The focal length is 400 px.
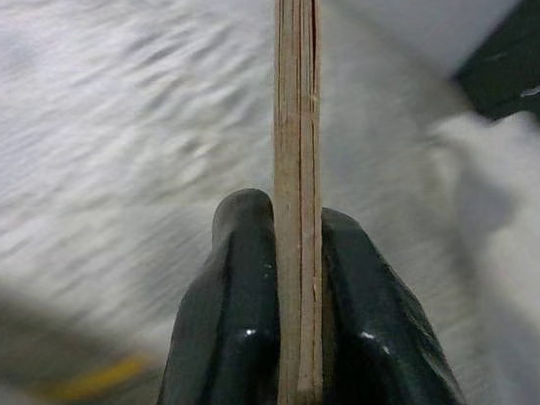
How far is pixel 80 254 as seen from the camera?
26.0 cm

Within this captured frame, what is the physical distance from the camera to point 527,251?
0.439 meters

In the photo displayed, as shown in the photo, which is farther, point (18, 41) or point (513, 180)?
point (513, 180)

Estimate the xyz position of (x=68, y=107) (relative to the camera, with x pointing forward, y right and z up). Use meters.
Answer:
(0.337, -0.175, 0.083)

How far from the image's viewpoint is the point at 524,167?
0.530m

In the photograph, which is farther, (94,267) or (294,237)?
(94,267)

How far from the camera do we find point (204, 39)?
0.550 m

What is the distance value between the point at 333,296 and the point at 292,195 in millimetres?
19

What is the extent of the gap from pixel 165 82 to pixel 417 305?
423 mm

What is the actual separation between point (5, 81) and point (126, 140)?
106mm

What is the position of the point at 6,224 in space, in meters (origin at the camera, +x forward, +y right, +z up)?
(0.248, -0.168, -0.014)

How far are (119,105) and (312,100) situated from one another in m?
0.339

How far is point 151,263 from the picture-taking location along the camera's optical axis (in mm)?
282

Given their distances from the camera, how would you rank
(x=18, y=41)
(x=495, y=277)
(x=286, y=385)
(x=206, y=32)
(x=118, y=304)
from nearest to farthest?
(x=286, y=385) → (x=118, y=304) → (x=18, y=41) → (x=495, y=277) → (x=206, y=32)

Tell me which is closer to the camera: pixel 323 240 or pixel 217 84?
pixel 323 240

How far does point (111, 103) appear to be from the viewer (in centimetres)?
36.7

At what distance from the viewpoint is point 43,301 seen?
23.9 cm

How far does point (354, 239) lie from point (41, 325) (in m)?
0.240

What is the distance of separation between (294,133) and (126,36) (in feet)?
1.496

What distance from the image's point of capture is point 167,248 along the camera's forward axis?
29.7 centimetres

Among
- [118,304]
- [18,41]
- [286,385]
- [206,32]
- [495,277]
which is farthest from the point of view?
[206,32]

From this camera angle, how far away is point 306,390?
0.208 feet

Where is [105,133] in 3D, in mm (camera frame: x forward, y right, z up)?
(339, -143, 60)
